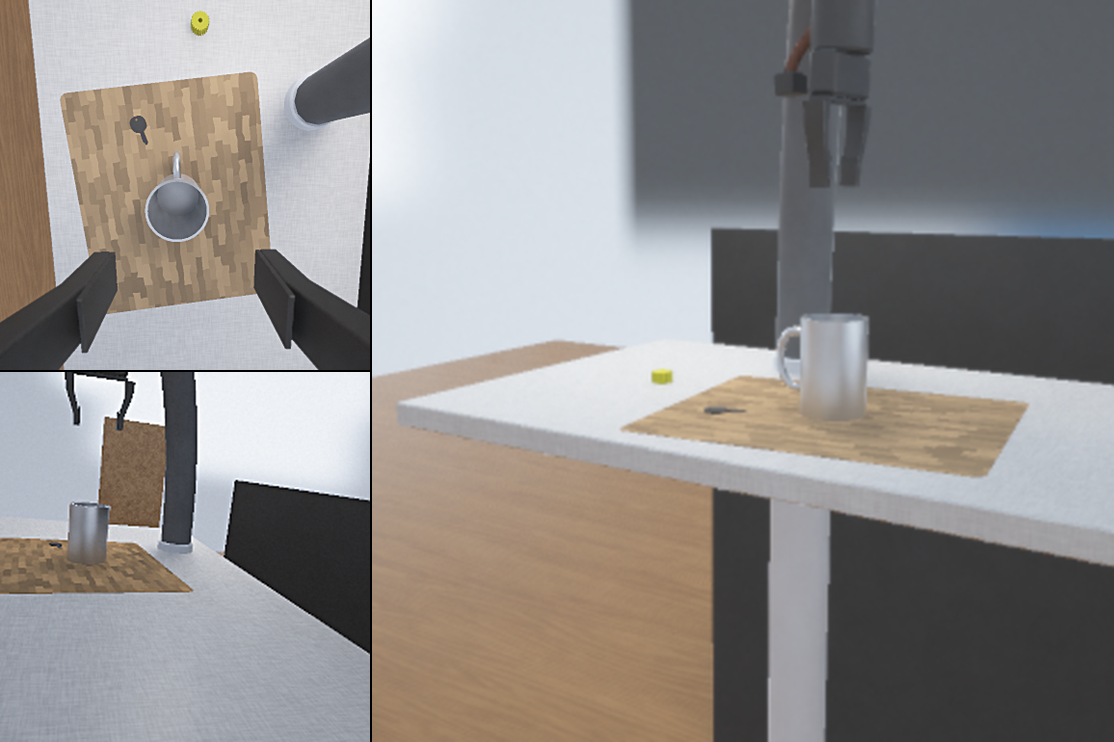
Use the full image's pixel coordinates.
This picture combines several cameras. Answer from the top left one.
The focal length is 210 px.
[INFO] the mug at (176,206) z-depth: 14.1 in.
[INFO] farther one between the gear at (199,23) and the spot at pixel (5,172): The spot at pixel (5,172).
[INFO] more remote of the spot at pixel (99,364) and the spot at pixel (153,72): The spot at pixel (99,364).
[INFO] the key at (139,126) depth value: 13.5 in.
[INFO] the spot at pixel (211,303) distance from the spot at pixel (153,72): 16.5 in.
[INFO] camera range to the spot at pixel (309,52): 13.4 in.
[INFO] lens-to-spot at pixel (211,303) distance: 15.2 in.
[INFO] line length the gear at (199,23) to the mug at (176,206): 11.3 in.
